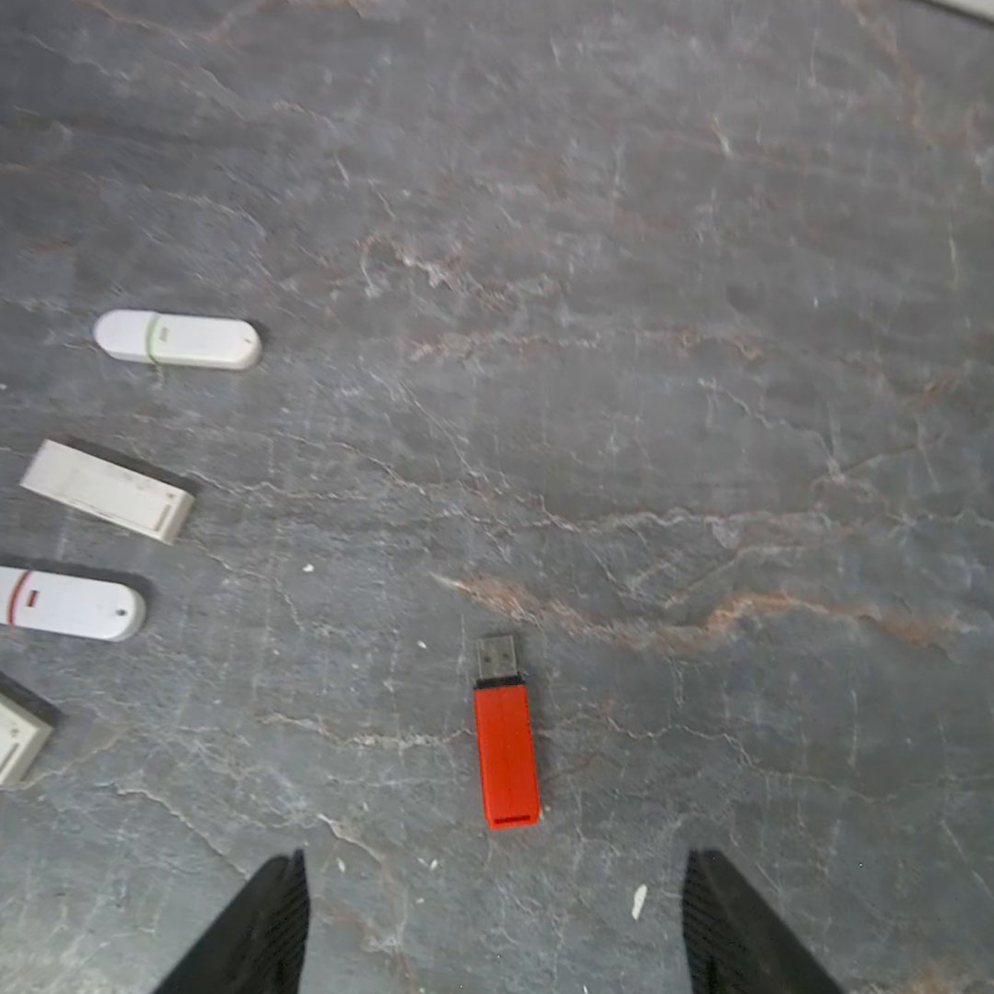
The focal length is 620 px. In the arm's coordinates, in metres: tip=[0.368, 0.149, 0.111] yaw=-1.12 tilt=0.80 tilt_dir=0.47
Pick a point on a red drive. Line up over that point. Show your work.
Red drive: pixel (506, 755)
Spot straight below the gripper: (505, 823)
Error right in the image ≈ 0.000 m
Error up in the image ≈ 0.019 m
Image right, in the arm's axes = (cos(yaw), sin(yaw)) = (cos(-1.12), sin(-1.12)) = (0.436, -0.900)
Image up, in the arm's axes = (-sin(yaw), cos(yaw)) = (0.900, 0.436)
Move = error right * image right + error up * image up = 0.000 * (0.436, -0.900) + 0.019 * (0.900, 0.436) = (0.017, 0.008) m
Target = tip + move = (0.368, 0.149) + (0.017, 0.008) = (0.385, 0.157) m
Distance to move = sqrt(0.017^2 + 0.008^2) = 0.019 m
Lined up before the move (within 0.02 m)? 0.019 < 0.02, so yes
